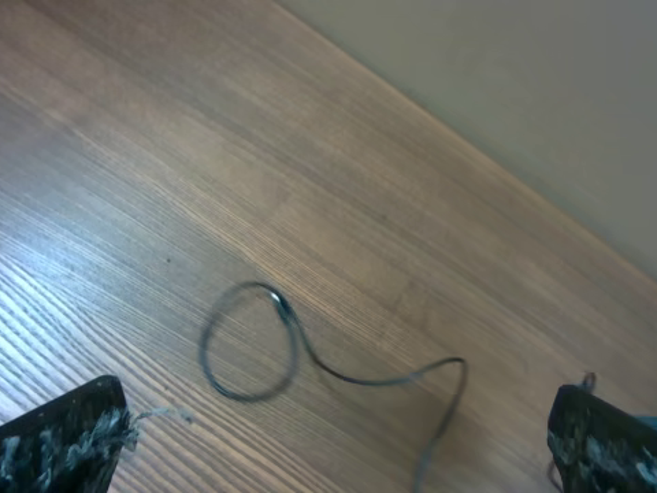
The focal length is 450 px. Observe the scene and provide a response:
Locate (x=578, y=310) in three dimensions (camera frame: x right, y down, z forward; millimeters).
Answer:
(331, 84, 573)

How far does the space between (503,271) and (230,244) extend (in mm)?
340

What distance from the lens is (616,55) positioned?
1.678 ft

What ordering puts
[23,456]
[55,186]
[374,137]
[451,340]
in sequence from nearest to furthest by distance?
[23,456] → [55,186] → [451,340] → [374,137]

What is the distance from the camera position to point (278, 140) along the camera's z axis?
1.727 feet

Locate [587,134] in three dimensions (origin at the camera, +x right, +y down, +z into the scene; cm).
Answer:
(35.4, -15.2, 58.8)

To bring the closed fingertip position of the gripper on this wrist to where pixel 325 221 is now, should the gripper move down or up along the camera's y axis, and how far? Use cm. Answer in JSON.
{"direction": "up", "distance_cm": 6.2}

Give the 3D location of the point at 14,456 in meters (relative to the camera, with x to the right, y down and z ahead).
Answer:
(-0.046, 0.031, 0.065)

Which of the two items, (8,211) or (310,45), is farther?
(310,45)

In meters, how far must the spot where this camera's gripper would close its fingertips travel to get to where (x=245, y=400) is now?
0.300

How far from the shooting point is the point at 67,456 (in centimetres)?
7.8

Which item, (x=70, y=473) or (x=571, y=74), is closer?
(x=70, y=473)

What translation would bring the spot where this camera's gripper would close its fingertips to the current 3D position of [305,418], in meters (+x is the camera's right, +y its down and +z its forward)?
(-0.022, 0.113, 0.286)

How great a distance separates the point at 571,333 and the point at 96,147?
58.0 cm

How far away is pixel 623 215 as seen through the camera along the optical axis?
0.640m

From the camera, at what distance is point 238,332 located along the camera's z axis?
39.7 cm

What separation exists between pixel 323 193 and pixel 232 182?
104mm

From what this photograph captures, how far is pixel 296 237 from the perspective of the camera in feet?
1.536

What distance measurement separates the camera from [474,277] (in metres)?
0.533

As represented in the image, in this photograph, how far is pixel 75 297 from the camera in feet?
1.192

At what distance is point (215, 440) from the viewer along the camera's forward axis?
0.348 m

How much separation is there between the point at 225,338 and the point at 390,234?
227 mm

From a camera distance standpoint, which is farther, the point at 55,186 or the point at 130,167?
the point at 130,167

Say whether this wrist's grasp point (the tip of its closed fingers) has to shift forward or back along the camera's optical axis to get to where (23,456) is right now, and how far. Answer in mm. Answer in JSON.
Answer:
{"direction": "back", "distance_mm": 28}

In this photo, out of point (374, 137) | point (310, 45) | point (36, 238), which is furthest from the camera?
point (310, 45)

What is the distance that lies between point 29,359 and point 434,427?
1.128ft

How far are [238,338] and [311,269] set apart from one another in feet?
0.343
